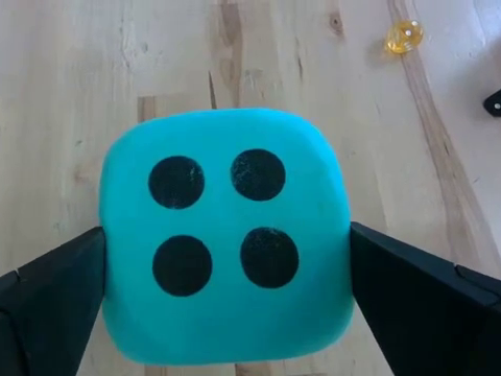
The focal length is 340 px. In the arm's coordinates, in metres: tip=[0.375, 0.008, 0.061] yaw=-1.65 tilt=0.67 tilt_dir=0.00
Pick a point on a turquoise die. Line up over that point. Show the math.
Turquoise die: pixel (227, 235)
Going straight down, the gripper lands at: (233, 244)
Error right in the image ≈ -0.002 m
Error up in the image ≈ 0.002 m
Image right, in the arm's axes = (cos(yaw), sin(yaw)) = (cos(-1.65), sin(-1.65)) = (-0.079, -0.997)
Image up, in the arm's axes = (-sin(yaw), cos(yaw)) = (0.997, -0.079)
Move = error right · image right + error up · image up = -0.002 · (-0.079, -0.997) + 0.002 · (0.997, -0.079) = (0.002, 0.002) m
Target = tip + move = (0.375, 0.008) + (0.002, 0.002) = (0.377, 0.010) m
Distance to move = √(0.002² + 0.002²) = 0.003 m
Lined up to begin with (within 0.02 m)? 0.003 < 0.02, so yes
